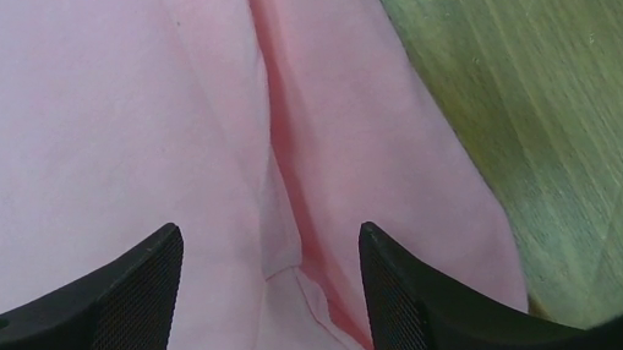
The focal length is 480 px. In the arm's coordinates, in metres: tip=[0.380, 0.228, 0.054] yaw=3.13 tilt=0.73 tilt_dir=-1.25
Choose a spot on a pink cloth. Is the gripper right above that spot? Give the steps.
Pink cloth: pixel (132, 52)
Going straight down, the gripper lands at: (293, 208)
Offset right in the picture ≈ -0.066 m
Offset up in the picture ≈ 0.058 m
Picture right, in the arm's axes = (cos(yaw), sin(yaw)) = (cos(3.13), sin(3.13)) = (-1.000, 0.012)
Picture up, in the arm's axes = (-sin(yaw), cos(yaw)) = (-0.012, -1.000)
Move = offset right × picture right + offset up × picture up = -0.066 × (-1.000, 0.012) + 0.058 × (-0.012, -1.000) = (0.065, -0.059) m
Target = tip + move = (0.380, 0.228) + (0.065, -0.059) = (0.445, 0.169) m
Distance to move = √(0.065² + (-0.059)²) = 0.088 m
Lined up (within 0.02 m)? 0.088 ≥ 0.02, so no
